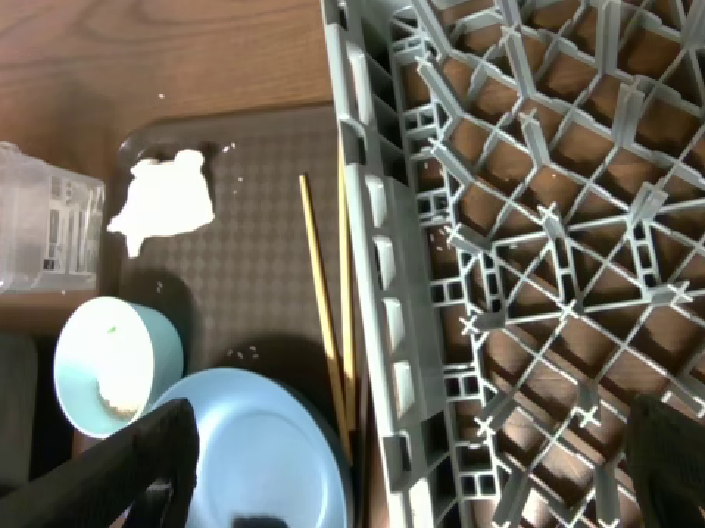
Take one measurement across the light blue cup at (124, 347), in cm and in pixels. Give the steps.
Real span ≈ 12.5 cm
Edges: (62, 410), (159, 313)
Span in the image = √((159 - 62)² + (410 - 313)²) = 137 px
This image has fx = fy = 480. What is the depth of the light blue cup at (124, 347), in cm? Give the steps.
Distance from the camera = focal length × real span / span in the image = 480 × 12.5 / 137 = 43.8 cm
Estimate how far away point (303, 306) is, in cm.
39.8
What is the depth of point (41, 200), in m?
0.42
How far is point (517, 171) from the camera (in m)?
0.34
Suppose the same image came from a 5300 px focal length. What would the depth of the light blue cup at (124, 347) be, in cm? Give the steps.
Distance from the camera = focal length × real span / span in the image = 5300 × 12.5 / 137 = 483.6 cm
